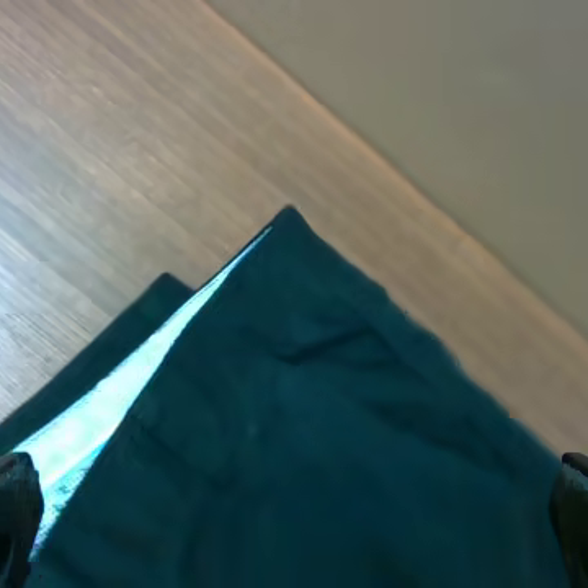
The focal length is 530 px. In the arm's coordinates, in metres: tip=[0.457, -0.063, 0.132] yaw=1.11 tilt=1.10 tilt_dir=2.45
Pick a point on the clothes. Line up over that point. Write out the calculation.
Clothes: at (301, 376)
Where the gripper would land: (140, 571)
Gap right in the picture ≈ 0.066 m
Gap up in the picture ≈ 0.094 m
Picture right, in the arm's axes = (cos(yaw), sin(yaw)) = (cos(1.11), sin(1.11)) = (0.445, 0.896)
Picture up, in the arm's axes = (-sin(yaw), cos(yaw)) = (-0.896, 0.445)
Move = gap right × picture right + gap up × picture up = 0.066 × (0.445, 0.896) + 0.094 × (-0.896, 0.445) = (-0.055, 0.101) m
Goal = tip + move = (0.457, -0.063) + (-0.055, 0.101) = (0.402, 0.038) m
Length of the move = √((-0.055)² + 0.101²) = 0.115 m
Lined up to begin with (within 0.02 m)? 0.115 ≥ 0.02, so no
